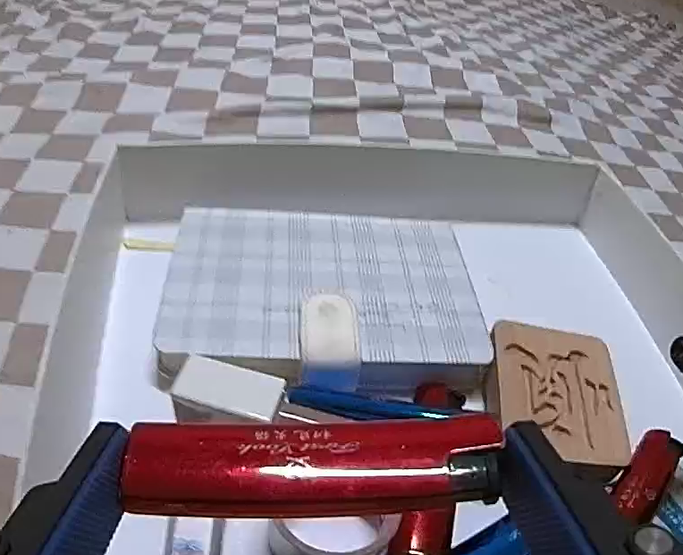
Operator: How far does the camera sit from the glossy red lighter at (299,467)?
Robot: It's 103 millimeters away.
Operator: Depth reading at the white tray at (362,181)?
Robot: 318 millimeters.
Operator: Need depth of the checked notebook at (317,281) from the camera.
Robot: Looks like 255 millimeters.
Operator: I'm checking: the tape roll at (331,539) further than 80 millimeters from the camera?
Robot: Yes
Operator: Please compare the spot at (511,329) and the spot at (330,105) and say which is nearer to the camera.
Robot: The spot at (511,329) is nearer.
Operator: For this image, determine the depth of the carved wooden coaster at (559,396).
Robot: I'd estimate 223 millimeters.
